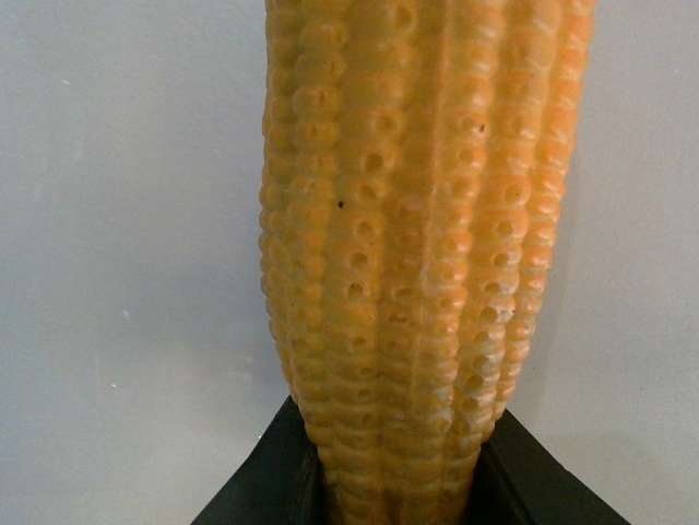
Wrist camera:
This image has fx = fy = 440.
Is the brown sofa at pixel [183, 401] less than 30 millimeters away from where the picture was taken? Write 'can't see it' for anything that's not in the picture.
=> can't see it
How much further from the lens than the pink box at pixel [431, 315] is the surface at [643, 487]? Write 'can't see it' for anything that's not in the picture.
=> can't see it
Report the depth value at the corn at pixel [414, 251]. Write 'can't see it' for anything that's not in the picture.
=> About 58 millimeters
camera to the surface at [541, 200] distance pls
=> About 61 millimeters
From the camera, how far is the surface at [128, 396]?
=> About 128 millimeters
